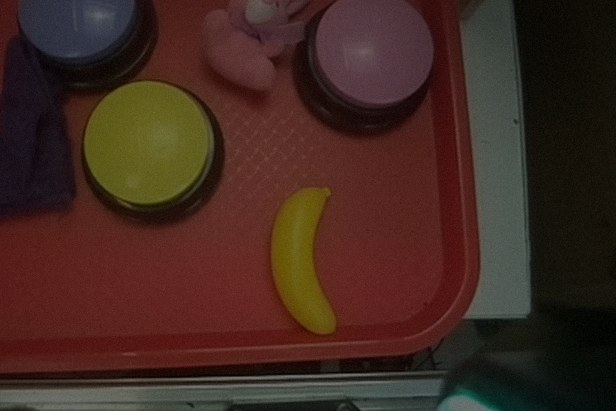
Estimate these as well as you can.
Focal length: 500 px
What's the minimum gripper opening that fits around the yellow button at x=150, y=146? I'd put it at 3.1 in.
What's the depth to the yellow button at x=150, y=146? Approximately 10.9 in.
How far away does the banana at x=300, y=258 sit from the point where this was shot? I'd say 11.3 in.
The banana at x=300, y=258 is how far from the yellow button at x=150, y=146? The distance is about 4.2 in.
